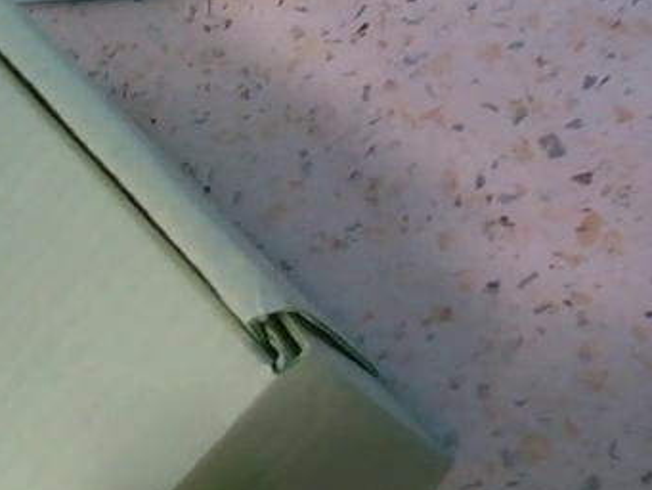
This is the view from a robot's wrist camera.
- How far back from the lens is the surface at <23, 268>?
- 9.5 centimetres
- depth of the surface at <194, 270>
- 8.7 centimetres
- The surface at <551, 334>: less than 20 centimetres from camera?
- yes
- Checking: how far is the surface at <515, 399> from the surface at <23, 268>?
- 7.0 centimetres
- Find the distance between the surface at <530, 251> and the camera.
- 11.5 centimetres
